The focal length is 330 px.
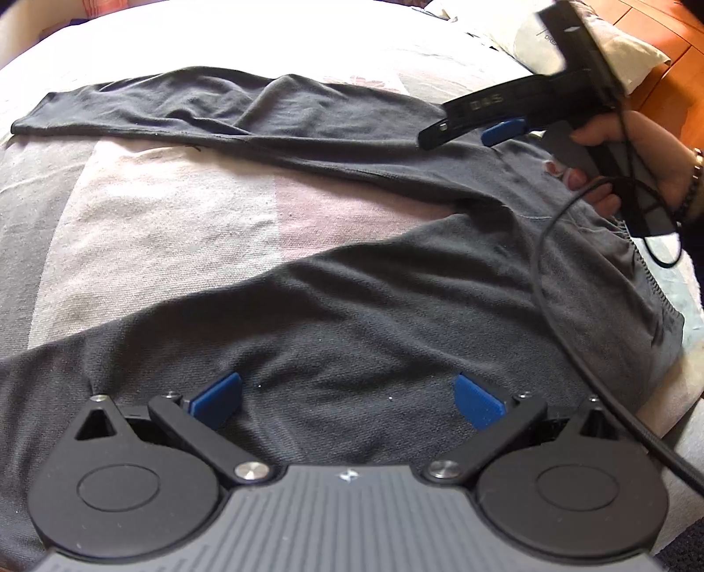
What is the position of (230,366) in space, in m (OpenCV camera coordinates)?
(-0.057, 0.034, 0.150)

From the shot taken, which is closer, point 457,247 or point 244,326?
point 244,326

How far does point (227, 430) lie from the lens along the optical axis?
0.436ft

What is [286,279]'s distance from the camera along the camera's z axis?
0.175 metres

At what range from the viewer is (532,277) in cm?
22.1

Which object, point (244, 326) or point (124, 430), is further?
point (244, 326)

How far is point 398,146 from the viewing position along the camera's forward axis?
0.273m

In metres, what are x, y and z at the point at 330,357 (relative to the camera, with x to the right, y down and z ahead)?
(-0.009, 0.030, 0.164)

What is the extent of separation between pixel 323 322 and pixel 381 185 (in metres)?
0.126

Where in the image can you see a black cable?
(571, 353)

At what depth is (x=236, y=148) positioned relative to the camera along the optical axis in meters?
0.232

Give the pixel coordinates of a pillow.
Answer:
(616, 49)

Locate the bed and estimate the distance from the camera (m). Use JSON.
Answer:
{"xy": [154, 220], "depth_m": 0.187}

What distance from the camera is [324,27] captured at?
1.606 feet

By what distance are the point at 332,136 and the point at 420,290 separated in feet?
0.550

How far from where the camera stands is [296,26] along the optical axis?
1.539 ft

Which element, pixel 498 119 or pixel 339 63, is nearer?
pixel 498 119

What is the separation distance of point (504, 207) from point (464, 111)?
3.39 inches

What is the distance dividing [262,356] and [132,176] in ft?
0.604

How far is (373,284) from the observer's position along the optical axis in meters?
0.187
